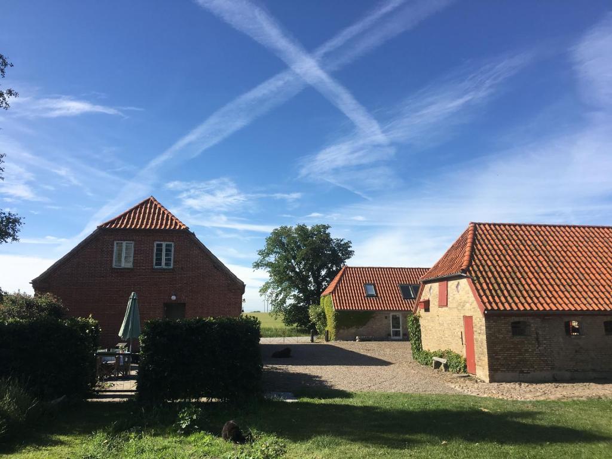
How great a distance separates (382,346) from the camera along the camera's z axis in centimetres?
2884

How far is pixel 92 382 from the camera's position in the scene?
10867 mm

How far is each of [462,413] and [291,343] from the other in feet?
82.6

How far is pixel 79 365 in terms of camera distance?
34.8 ft

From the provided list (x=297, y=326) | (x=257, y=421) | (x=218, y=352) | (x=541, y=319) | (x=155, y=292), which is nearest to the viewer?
(x=257, y=421)

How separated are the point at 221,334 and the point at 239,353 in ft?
2.44

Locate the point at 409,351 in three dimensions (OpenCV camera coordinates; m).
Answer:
(6.85, 8.08, 26.06)

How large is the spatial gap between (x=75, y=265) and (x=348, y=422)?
56.6 feet

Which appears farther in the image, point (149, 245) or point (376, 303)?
point (376, 303)

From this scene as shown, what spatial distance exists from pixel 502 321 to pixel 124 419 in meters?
13.6

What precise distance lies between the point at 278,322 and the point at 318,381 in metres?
66.0

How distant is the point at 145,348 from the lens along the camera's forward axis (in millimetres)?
10453

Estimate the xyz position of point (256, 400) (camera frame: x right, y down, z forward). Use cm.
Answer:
(-138, 470, 1081)

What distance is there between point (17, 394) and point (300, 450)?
627 centimetres

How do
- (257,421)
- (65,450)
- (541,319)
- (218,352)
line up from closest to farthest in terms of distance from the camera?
(65,450)
(257,421)
(218,352)
(541,319)

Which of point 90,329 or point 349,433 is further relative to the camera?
point 90,329

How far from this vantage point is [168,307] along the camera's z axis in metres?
21.2

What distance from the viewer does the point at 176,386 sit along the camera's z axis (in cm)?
1048

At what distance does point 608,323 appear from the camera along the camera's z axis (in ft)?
53.3

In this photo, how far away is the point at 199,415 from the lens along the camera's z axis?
902cm

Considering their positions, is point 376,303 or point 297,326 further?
point 297,326

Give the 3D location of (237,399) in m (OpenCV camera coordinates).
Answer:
(-1.88, 4.66, 10.76)

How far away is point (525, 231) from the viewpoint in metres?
20.3
